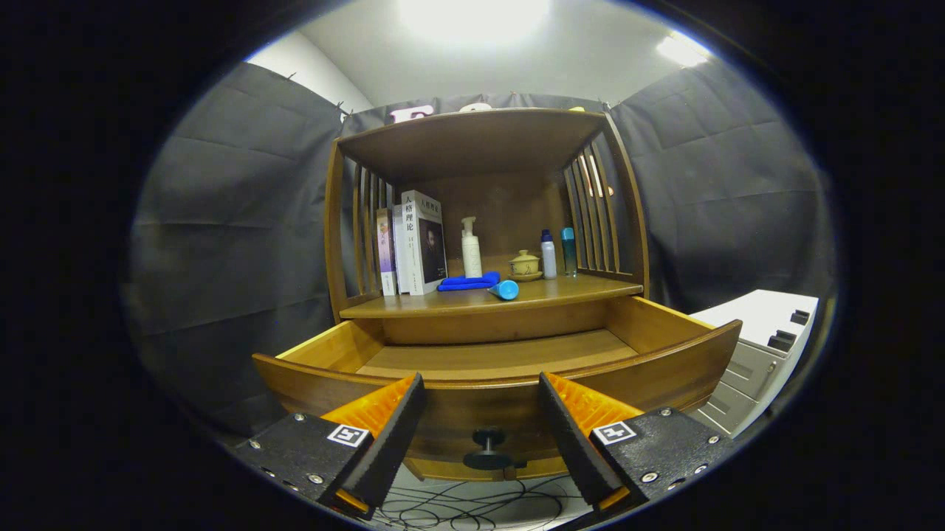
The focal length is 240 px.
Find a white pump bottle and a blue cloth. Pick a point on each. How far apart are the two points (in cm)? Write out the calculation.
White pump bottle: at (470, 240), depth ≈ 60.2 cm
Blue cloth: at (458, 282), depth ≈ 56.7 cm
Gap across the image ≈ 12.3 cm
Depth gap = 60.2 - 56.7 = 3.5 cm
Total distance = √(gap across the image² + depth gap²) = √(12.3² + 3.5²) = 12.8 cm
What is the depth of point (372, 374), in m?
0.352
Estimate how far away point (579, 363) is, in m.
0.341
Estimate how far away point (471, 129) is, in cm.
40.5
